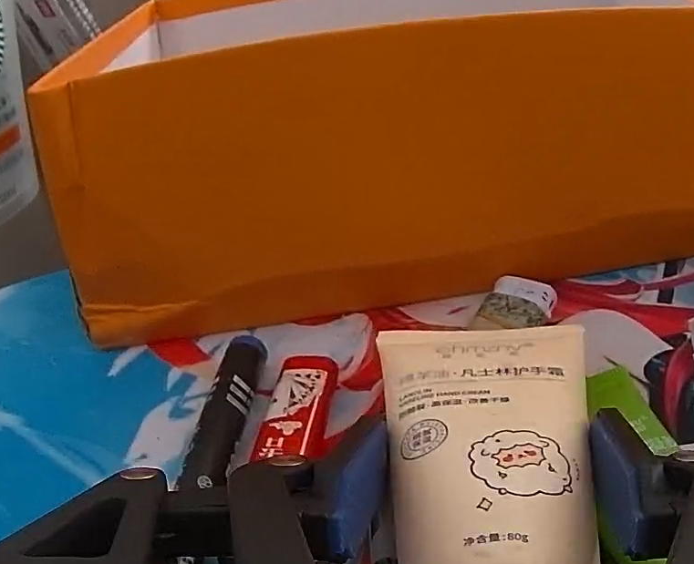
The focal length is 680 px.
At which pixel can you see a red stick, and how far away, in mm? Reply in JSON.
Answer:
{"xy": [297, 411], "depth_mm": 201}

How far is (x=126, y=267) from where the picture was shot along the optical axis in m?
0.239

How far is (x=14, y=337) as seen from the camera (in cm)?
27.8

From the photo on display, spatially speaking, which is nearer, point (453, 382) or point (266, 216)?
point (453, 382)

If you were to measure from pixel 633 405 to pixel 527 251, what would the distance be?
0.269ft

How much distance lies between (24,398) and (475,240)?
7.19 inches

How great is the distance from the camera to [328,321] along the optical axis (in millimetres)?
255

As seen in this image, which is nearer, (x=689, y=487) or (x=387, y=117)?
(x=689, y=487)

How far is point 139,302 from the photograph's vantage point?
247 millimetres

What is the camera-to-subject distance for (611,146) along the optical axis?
0.731 ft

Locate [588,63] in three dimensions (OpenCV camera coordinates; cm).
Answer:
(7.8, -7.3, 20.7)

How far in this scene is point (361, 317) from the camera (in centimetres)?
25.4

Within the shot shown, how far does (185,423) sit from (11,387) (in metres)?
0.087

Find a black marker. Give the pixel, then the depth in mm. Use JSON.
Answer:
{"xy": [228, 401], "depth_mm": 204}

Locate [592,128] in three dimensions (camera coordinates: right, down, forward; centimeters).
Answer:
(8.3, -5.3, 21.9)

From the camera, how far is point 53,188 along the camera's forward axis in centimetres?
22.3

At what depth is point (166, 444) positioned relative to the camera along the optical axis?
21.1cm

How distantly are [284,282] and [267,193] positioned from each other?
35 millimetres

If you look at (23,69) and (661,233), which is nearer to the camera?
(661,233)

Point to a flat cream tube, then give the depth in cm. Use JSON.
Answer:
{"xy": [492, 456], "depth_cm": 12.6}
